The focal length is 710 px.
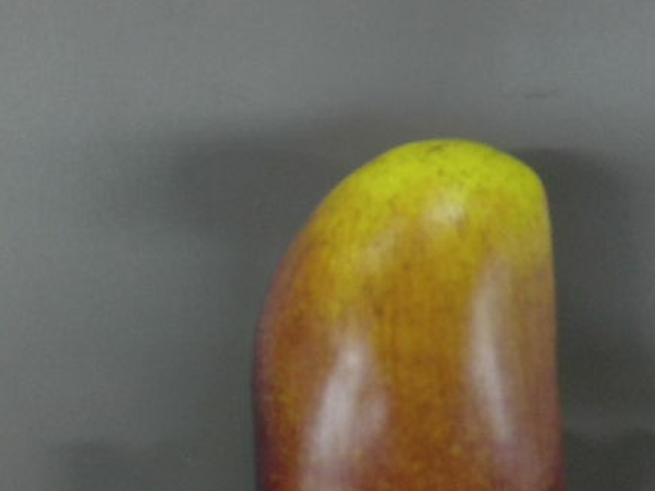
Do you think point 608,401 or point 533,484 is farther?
point 608,401

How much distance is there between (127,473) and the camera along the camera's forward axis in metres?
0.18

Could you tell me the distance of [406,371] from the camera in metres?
0.13

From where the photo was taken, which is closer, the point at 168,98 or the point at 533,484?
the point at 533,484

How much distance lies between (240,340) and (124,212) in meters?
0.04

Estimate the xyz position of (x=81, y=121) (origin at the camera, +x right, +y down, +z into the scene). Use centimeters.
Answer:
(-5.9, -3.0, 17.3)

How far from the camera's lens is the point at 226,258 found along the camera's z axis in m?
0.17

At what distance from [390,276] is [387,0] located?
0.241 ft

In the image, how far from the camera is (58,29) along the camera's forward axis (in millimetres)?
171

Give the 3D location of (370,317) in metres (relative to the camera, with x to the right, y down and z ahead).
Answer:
(0.008, 0.014, 0.131)

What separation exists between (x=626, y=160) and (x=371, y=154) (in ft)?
0.20

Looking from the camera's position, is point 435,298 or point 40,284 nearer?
point 435,298

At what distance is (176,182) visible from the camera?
17.3 cm

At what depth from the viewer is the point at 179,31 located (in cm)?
17.0

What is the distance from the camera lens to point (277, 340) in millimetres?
141

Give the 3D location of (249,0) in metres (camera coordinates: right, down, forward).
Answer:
(-0.018, -0.058, 0.169)

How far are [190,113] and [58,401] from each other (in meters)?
0.08

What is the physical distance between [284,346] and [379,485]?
0.105ft

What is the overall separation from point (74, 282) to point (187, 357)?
0.03m

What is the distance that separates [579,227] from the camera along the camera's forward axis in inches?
6.75

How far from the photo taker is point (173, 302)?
0.575 feet
